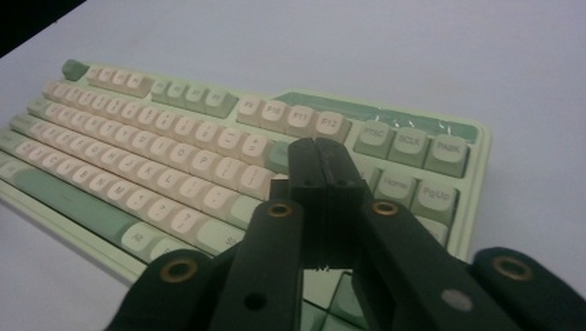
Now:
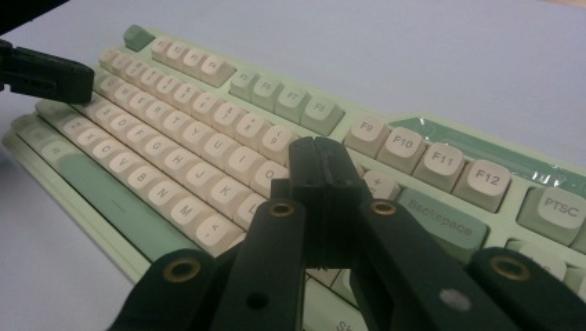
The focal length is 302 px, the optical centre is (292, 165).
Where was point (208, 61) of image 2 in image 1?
[131, 78]
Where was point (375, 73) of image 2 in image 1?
[276, 68]
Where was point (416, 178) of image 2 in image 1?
[287, 135]
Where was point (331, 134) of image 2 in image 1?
[228, 116]
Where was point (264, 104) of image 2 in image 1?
[177, 103]
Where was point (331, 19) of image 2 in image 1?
[242, 30]
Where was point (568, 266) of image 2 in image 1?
[377, 170]
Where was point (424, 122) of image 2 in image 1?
[295, 94]
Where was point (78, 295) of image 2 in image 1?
[43, 278]
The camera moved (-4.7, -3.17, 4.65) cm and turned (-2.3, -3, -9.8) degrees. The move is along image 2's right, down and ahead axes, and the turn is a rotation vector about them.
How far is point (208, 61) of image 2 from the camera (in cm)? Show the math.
Match in image 1: (131, 78)
Lens distortion: small
Corrected for the turn = (131, 78) rotated by (2.3, 3, 9.8) degrees = (166, 42)
Disparity in x = 166 − 208 = -42 px
Pixels from centre = 166 − 292 = -126 px
Depth = (focal length × move right − pixels from centre × move ahead) ÷ disparity = (302 × (-4.7) − (-126) × 4.65) ÷ (-42) = (-1419.4 − (-585.9)) ÷ (-42) = -833.5 ÷ (-42) = 19.8 cm
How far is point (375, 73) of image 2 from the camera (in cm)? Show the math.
Match in image 1: (276, 68)
Lens distortion: small
Corrected for the turn = (276, 68) rotated by (2.3, 3, 9.8) degrees = (310, 55)
Disparity in x = 310 − 375 = -65 px
Pixels from centre = 310 − 292 = 18 px
Depth = (focal length × move right − pixels from centre × move ahead) ÷ disparity = (302 × (-4.7) − 18 × 4.65) ÷ (-65) = (-1419.4 − 83.7) ÷ (-65) = -1503.1 ÷ (-65) = 23.1 cm
